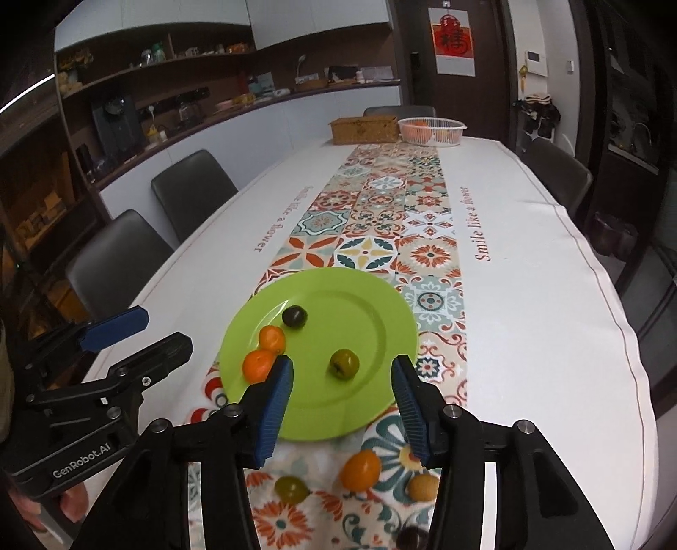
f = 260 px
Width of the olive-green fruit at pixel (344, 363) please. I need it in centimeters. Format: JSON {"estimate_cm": 2.9}
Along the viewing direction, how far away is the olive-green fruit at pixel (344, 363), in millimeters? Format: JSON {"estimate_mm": 236}
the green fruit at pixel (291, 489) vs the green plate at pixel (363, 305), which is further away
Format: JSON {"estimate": "green plate"}
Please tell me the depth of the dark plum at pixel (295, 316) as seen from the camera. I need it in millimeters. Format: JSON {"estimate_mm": 293}
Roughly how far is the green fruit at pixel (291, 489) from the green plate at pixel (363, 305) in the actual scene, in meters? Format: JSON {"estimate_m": 0.214}
